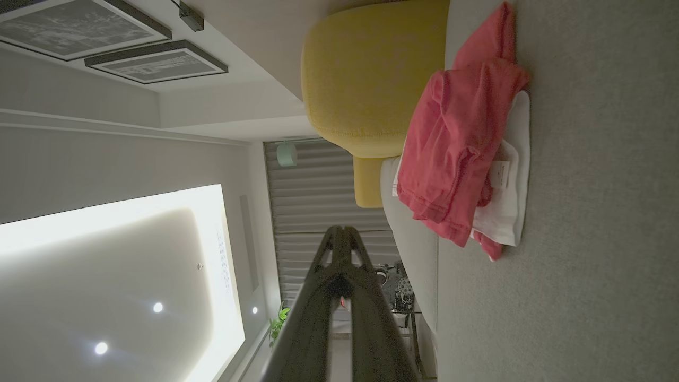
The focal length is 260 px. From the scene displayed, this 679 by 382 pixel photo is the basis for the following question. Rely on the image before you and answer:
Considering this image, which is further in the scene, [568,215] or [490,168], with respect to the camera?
[490,168]

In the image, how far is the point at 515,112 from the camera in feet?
0.621

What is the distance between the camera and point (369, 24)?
1.817ft

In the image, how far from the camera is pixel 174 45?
1195 mm

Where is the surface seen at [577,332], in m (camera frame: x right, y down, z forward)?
(0.152, 0.077, 0.161)

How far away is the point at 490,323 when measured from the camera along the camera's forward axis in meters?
0.255

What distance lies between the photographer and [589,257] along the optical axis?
0.486 feet

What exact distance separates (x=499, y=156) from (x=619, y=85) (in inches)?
3.63

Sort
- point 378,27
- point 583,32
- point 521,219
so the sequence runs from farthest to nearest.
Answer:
point 378,27, point 521,219, point 583,32

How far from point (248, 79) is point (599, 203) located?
2.070 meters

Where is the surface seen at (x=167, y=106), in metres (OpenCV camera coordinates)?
(-1.271, -0.782, 1.894)

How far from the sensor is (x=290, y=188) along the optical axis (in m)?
3.823

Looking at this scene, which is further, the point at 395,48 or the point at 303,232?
the point at 303,232

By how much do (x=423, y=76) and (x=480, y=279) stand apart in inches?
18.98

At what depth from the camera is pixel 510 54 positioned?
0.193 meters

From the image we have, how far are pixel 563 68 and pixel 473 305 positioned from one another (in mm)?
233

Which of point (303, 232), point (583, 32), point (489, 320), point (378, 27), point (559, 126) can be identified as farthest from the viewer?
point (303, 232)

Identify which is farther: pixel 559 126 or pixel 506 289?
pixel 506 289

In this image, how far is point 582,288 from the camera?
155 millimetres

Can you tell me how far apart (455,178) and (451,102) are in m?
0.064

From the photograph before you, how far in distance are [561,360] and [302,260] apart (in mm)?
4053

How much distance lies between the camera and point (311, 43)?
1.874 feet

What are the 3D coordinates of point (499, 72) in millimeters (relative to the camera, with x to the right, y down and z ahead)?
(120, -106, 194)
